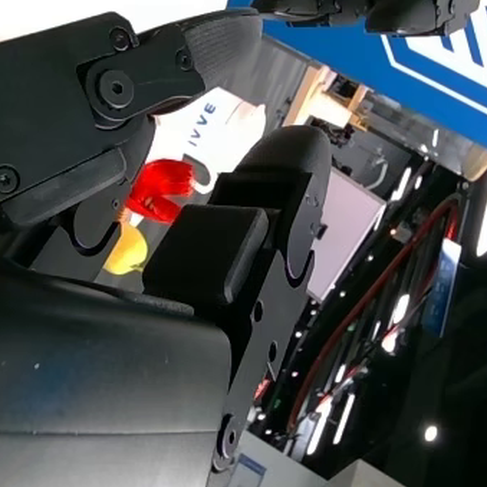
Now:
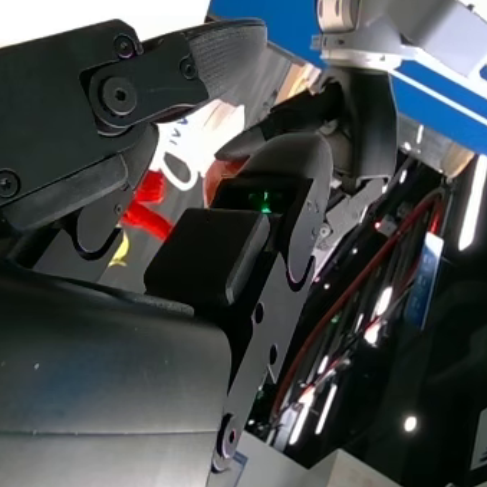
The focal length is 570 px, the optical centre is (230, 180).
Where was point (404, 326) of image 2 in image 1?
[422, 334]
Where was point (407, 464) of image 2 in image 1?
[428, 475]
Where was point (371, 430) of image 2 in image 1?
[390, 440]
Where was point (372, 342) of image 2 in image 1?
[390, 350]
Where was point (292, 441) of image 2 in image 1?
[310, 452]
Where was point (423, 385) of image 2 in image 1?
[442, 394]
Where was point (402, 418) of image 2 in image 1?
[423, 428]
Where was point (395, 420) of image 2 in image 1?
[415, 429]
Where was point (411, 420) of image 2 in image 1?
[432, 429]
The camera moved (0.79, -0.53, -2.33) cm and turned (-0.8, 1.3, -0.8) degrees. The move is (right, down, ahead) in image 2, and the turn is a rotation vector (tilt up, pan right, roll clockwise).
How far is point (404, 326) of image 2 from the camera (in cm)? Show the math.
Same point in image 1: (422, 334)
Lens distortion: small
Without the rotation = (422, 334) rotated by (0.8, -1.3, 0.8) degrees = (405, 327)
Parallax in x = 405 - 404 = 1 px, too small to triangulate
Depth by eye ≈ 450.5 cm
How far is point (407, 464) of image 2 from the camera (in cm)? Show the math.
Same point in image 1: (428, 475)
Lens distortion: small
Without the rotation = (428, 475) rotated by (0.8, -1.3, 0.8) degrees = (408, 465)
Parallax in x = 408 - 407 = 1 px, too small to triangulate
Depth by eye ≈ 351.5 cm
